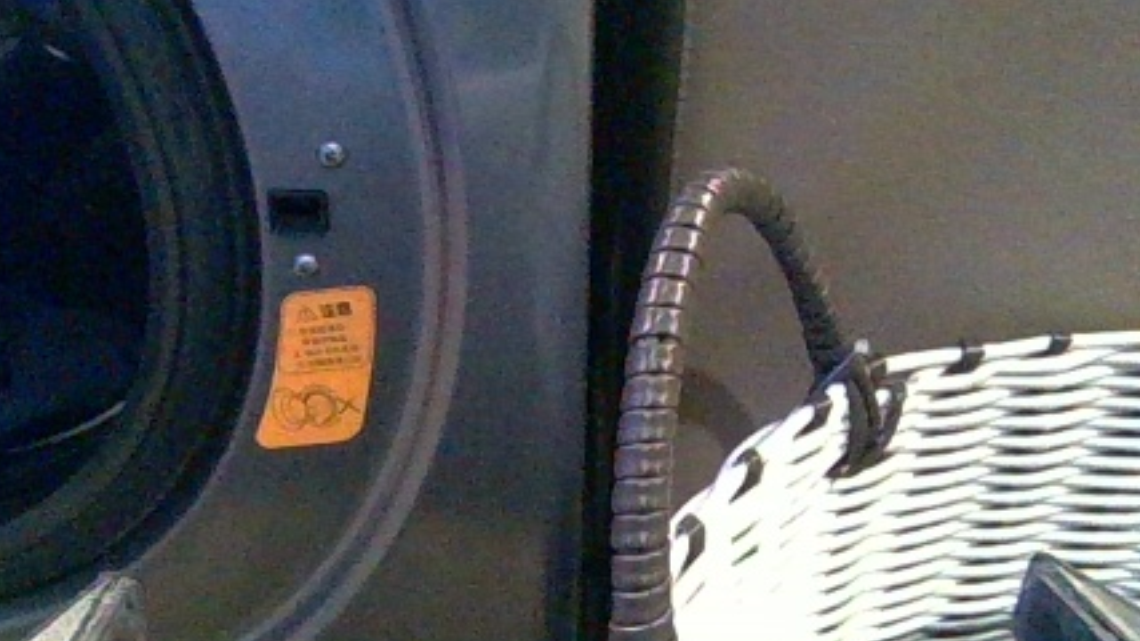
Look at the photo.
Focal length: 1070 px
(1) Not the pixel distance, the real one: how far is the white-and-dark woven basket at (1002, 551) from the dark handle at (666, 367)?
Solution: A string stretched from the white-and-dark woven basket to the dark handle would measure 24.1 cm.
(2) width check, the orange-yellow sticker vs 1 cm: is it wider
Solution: yep
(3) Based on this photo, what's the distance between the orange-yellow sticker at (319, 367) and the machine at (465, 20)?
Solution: The direct distance between the orange-yellow sticker and the machine works out to 12.5 cm.
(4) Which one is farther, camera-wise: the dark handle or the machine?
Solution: Of the dark handle and the machine, the more remote from the camera is the machine.
